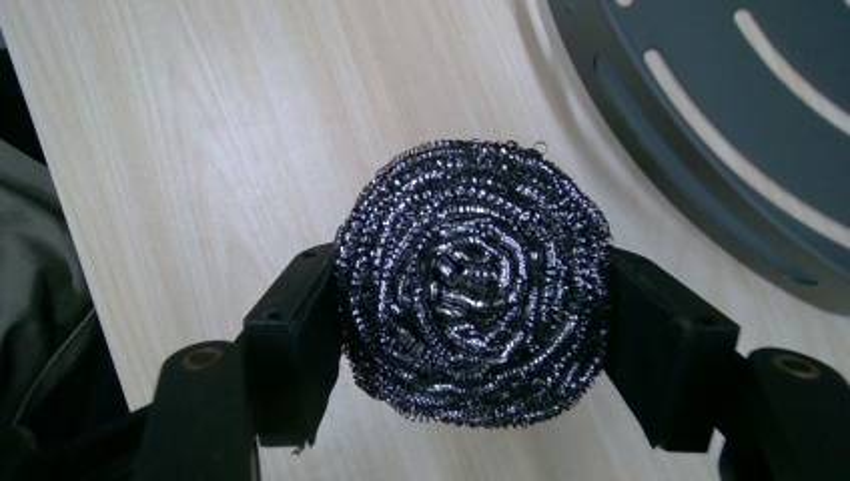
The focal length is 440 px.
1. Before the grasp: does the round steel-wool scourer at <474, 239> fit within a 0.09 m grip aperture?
yes
